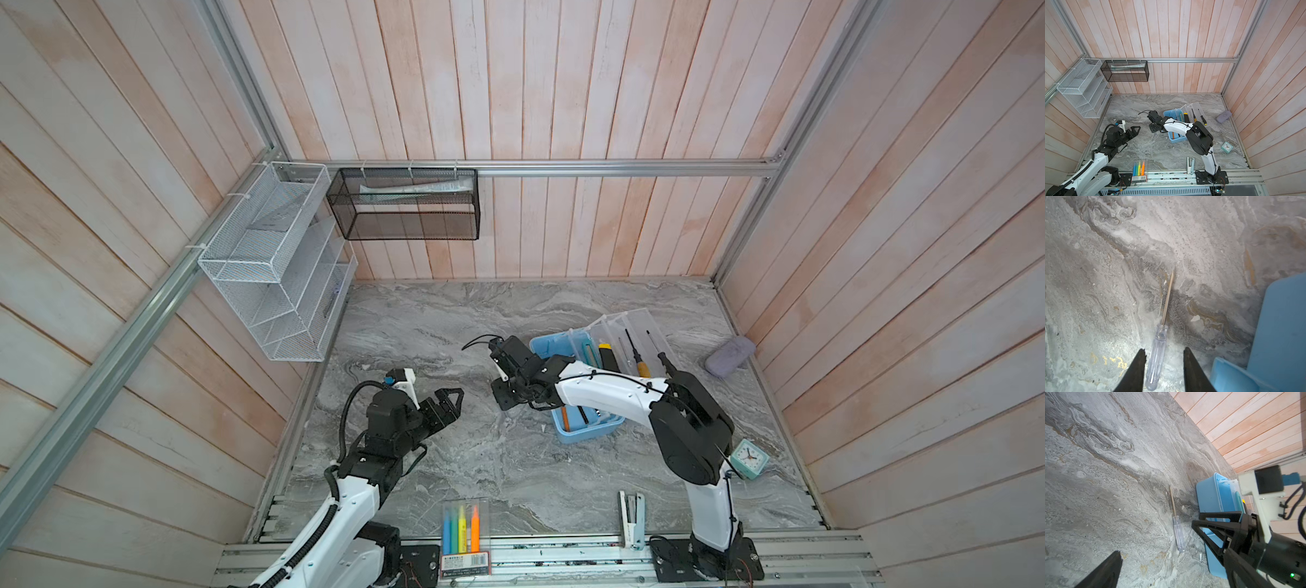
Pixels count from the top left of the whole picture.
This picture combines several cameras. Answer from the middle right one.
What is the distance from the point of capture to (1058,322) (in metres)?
0.15

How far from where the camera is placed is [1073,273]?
156mm

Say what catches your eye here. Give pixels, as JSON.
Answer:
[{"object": "clear-handled screwdriver", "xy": [1157, 355]}]

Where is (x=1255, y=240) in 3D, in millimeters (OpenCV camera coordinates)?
(107, -68, 163)

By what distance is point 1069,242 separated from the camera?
0.16 metres

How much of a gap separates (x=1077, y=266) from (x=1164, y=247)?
0.14m

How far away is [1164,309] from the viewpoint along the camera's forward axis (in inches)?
5.78

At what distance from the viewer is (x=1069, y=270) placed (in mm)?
157

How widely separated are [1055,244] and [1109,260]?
107mm

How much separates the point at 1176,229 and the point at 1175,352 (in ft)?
0.54

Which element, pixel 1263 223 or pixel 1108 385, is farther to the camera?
pixel 1263 223

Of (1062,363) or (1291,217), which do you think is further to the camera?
(1291,217)

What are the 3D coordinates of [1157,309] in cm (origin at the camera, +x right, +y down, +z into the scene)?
(-2.7, 2.1, 15.3)

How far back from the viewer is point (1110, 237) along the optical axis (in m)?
0.16

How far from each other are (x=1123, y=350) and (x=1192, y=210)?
0.21m

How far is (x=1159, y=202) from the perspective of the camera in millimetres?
167

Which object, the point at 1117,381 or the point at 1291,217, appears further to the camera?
the point at 1291,217

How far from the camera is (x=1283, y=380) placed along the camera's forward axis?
0.308 ft
